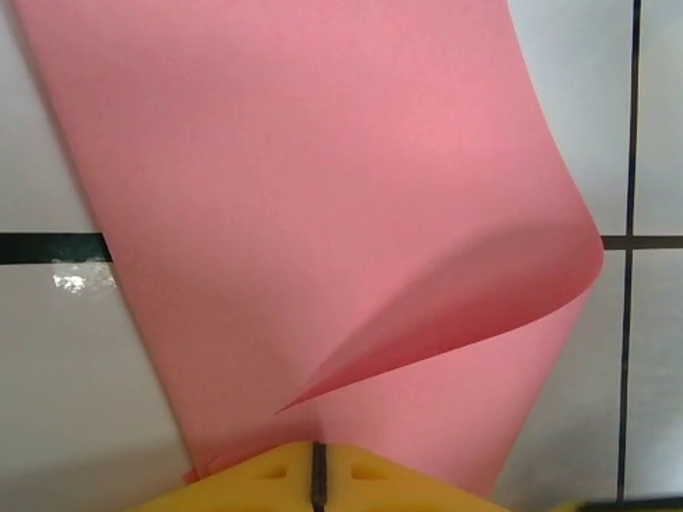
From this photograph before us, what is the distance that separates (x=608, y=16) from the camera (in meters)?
0.148

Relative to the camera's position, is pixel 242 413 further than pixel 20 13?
Yes

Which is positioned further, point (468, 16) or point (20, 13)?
point (468, 16)

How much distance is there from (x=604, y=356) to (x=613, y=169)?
2.00 inches

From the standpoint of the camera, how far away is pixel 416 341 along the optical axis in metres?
0.110

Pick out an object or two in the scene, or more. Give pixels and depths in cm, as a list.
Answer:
- paper plane [287,140]: 9.2 cm

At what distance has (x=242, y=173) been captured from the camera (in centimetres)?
8.7

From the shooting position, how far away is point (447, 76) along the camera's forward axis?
0.114m

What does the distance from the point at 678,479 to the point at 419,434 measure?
12.5 centimetres

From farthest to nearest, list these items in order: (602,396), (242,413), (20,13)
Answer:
(602,396) > (242,413) > (20,13)

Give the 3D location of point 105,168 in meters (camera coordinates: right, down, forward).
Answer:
(-0.032, -0.012, 0.074)

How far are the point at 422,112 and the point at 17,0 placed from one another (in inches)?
2.79

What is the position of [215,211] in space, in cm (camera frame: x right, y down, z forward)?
(-1.9, -0.7, 8.4)

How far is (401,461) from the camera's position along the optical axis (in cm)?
10.8

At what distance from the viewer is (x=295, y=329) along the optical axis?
93 mm

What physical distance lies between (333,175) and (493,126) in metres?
0.045

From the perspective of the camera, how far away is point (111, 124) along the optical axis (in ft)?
0.243

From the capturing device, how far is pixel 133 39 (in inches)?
2.98
